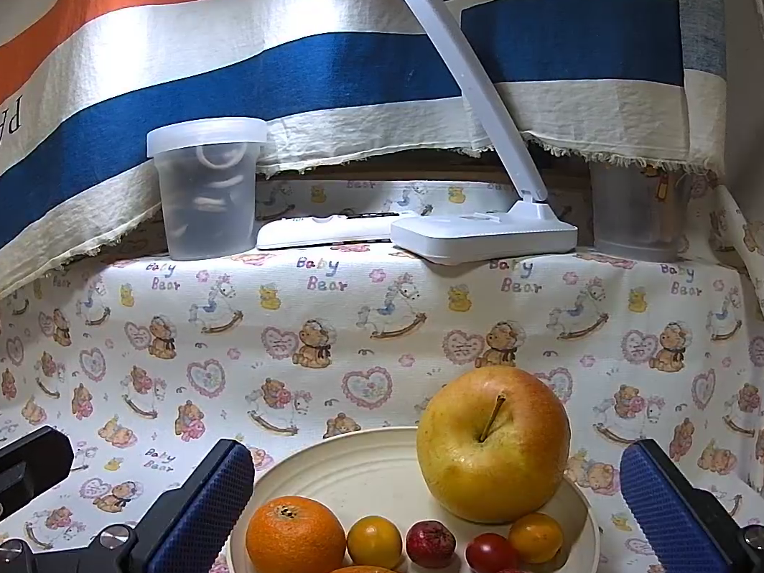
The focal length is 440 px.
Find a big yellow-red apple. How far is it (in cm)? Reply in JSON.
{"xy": [504, 476], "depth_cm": 20.6}
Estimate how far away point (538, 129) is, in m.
0.293
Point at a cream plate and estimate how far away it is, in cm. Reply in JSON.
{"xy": [365, 473], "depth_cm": 28.6}
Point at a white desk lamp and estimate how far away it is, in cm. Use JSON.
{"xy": [528, 230], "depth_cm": 30.4}
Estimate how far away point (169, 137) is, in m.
0.266
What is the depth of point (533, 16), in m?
0.244
